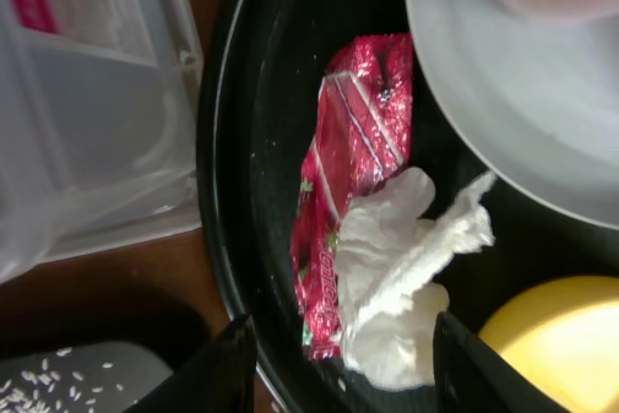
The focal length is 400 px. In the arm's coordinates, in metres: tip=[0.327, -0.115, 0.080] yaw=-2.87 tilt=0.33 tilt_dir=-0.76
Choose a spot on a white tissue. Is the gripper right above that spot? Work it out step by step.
White tissue: pixel (397, 248)
Where the gripper would land: (371, 258)
Offset right in the image ~ 0.009 m
Offset up in the image ~ 0.004 m
Image right, in the arm's axes = (cos(yaw), sin(yaw)) = (cos(-2.87), sin(-2.87)) = (-0.963, -0.268)
Image up, in the arm's axes = (-sin(yaw), cos(yaw)) = (0.268, -0.963)
Move = offset right * image right + offset up * image up = 0.009 * (-0.963, -0.268) + 0.004 * (0.268, -0.963) = (-0.008, -0.006) m
Goal = tip + move = (0.327, -0.115) + (-0.008, -0.006) = (0.319, -0.121) m
Distance to move = sqrt((-0.008)**2 + (-0.006)**2) = 0.010 m
Lined up (within 0.02 m)? 0.010 < 0.02, so yes
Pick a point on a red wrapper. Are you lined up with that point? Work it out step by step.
Red wrapper: pixel (359, 150)
Where the gripper would land: (371, 258)
Offset right in the image ~ -0.007 m
Offset up in the image ~ 0.039 m
Image right, in the arm's axes = (cos(yaw), sin(yaw)) = (cos(-2.87), sin(-2.87)) = (-0.963, -0.268)
Image up, in the arm's axes = (-sin(yaw), cos(yaw)) = (0.268, -0.963)
Move = offset right * image right + offset up * image up = -0.007 * (-0.963, -0.268) + 0.039 * (0.268, -0.963) = (0.017, -0.036) m
Goal = tip + move = (0.327, -0.115) + (0.017, -0.036) = (0.344, -0.151) m
Distance to move = sqrt(0.017**2 + (-0.036)**2) = 0.040 m
Lined up (within 0.02 m)? 0.040 >= 0.02, so no
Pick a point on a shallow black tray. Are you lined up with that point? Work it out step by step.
Shallow black tray: pixel (293, 15)
Where the gripper would land: (371, 258)
Offset right in the image ~ -0.037 m
Offset up in the image ~ 0.093 m
Image right, in the arm's axes = (cos(yaw), sin(yaw)) = (cos(-2.87), sin(-2.87)) = (-0.963, -0.268)
Image up, in the arm's axes = (-sin(yaw), cos(yaw)) = (0.268, -0.963)
Move = offset right * image right + offset up * image up = -0.037 * (-0.963, -0.268) + 0.093 * (0.268, -0.963) = (0.061, -0.080) m
Goal = tip + move = (0.327, -0.115) + (0.061, -0.080) = (0.388, -0.195) m
Distance to move = sqrt(0.061**2 + (-0.080)**2) = 0.101 m
Lined up (within 0.02 m)? 0.101 >= 0.02, so no
